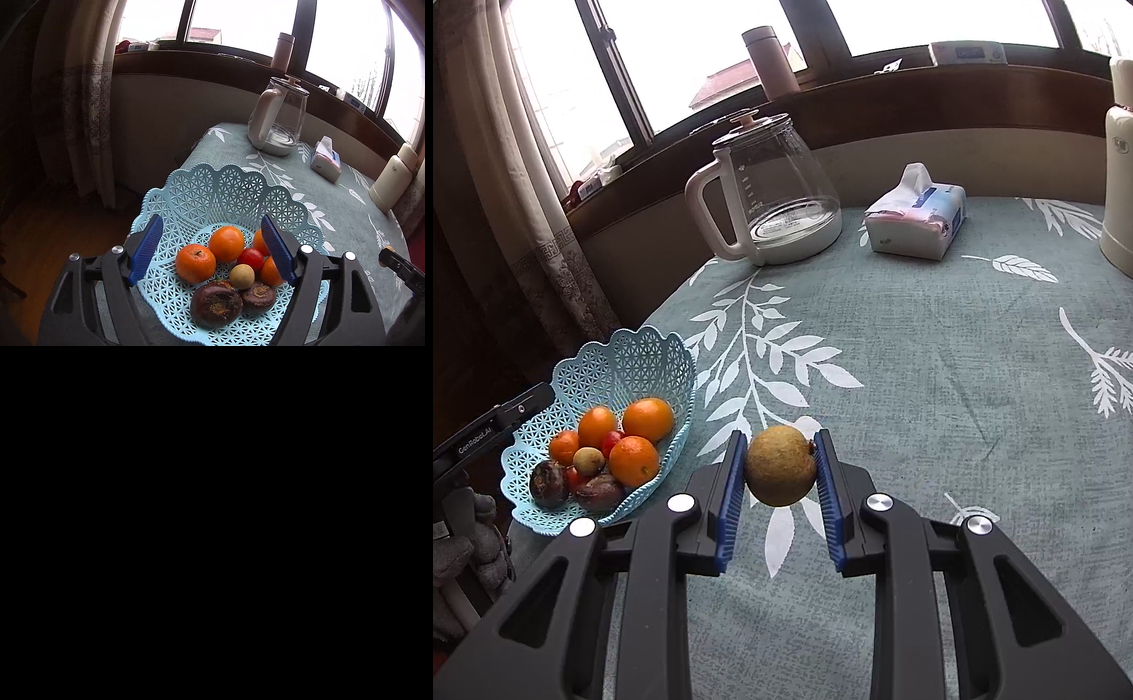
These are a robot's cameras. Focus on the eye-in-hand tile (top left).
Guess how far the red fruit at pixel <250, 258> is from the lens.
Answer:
6.1 inches
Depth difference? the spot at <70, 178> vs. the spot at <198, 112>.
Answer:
13.1 inches
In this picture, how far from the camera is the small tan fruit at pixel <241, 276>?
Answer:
5.0 inches
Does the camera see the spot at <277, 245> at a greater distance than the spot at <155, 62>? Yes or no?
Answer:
No
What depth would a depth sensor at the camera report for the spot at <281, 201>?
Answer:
8.6 inches
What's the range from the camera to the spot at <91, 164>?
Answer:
29.1 inches
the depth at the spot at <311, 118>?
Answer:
20.5 inches
